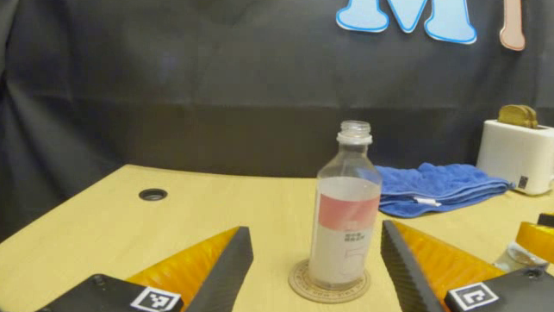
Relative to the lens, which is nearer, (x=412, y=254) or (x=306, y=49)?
(x=412, y=254)

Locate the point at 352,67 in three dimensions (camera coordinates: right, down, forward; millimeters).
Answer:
(163, -214, 548)

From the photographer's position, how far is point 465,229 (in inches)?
14.29

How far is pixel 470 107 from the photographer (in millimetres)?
576

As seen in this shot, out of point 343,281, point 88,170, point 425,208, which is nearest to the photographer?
point 343,281

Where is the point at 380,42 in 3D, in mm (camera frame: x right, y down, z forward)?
(229, -282, 531)

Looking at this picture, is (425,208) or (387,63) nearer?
(425,208)

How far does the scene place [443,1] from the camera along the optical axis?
1.603 ft

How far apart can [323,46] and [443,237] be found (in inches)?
18.87

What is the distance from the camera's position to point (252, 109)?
57.4 cm

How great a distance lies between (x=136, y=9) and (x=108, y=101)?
0.834ft

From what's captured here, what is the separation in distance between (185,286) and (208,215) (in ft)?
1.233

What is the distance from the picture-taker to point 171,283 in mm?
95

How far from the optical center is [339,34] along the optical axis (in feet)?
1.732

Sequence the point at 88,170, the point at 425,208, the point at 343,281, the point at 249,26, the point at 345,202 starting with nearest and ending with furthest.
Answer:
the point at 345,202 → the point at 343,281 → the point at 425,208 → the point at 249,26 → the point at 88,170

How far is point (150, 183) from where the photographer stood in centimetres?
56.4

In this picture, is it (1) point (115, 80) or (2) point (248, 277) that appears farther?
(1) point (115, 80)

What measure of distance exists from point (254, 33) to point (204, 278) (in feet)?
1.808

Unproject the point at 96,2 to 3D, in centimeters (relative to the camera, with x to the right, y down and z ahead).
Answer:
(-48.7, -40.7, 48.9)

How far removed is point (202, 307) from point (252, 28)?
573 mm

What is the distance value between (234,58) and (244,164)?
0.262 meters

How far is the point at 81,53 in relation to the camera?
0.526m

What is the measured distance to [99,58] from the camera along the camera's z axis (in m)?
0.533
